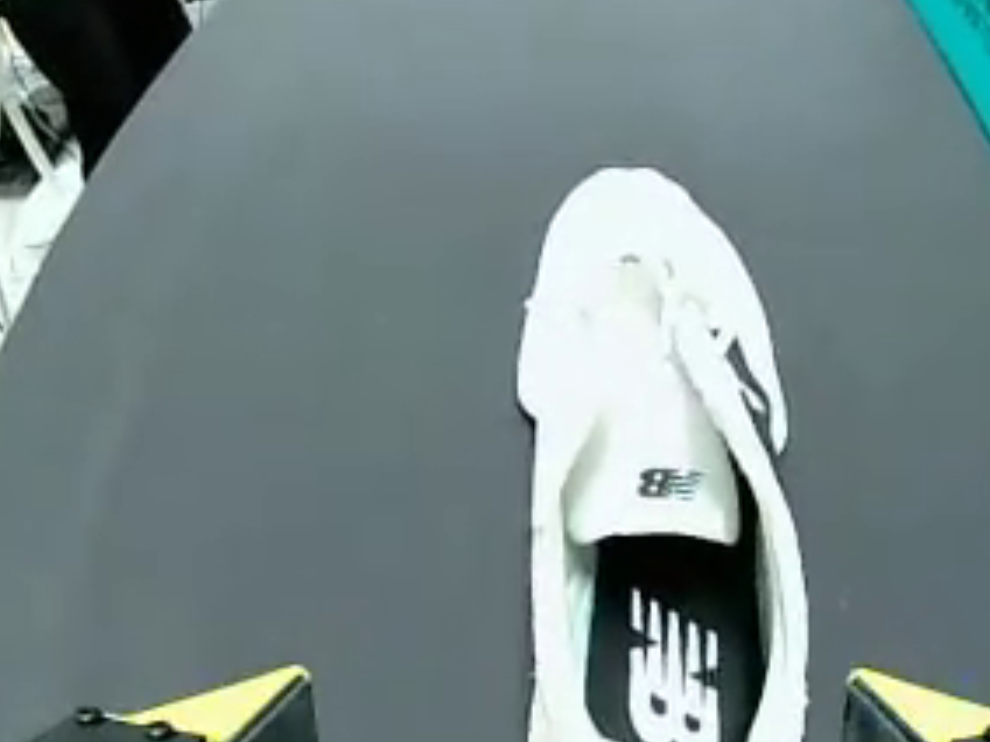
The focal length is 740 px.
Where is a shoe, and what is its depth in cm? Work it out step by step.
Location: (634, 491)
Edges: (533, 517), (788, 511)
Span in the image = √((788 − 533)² + (517 − 511)²) = 255 px
Physical span ≈ 7.7 cm
Depth = focal length × physical span ÷ span in the image = 740 × 7.7 ÷ 255 = 22.3 cm
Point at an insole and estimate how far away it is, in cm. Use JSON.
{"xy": [673, 684], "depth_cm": 23.2}
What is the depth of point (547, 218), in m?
0.393
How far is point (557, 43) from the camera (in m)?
0.487
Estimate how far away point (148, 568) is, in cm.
29.8
